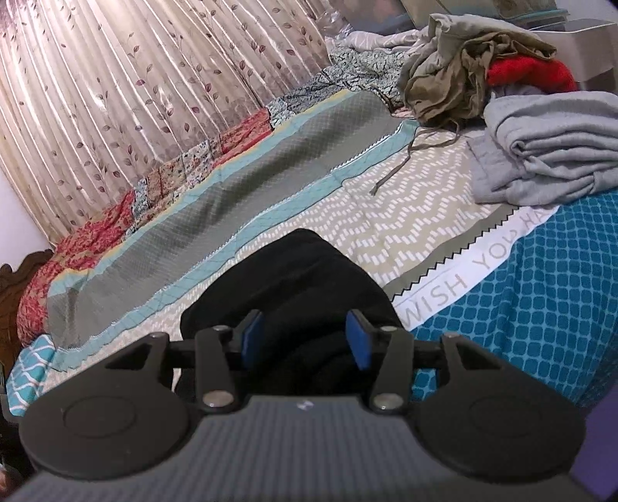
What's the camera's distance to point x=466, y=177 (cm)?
Around 30.8 cm.
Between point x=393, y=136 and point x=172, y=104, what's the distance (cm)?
Around 117.8 cm.
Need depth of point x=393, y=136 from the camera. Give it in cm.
Around 54.1 cm.
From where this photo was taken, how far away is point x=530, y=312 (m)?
Around 0.156 m.
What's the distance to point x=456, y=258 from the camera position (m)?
Around 0.235 m.
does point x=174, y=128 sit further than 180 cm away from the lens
No.
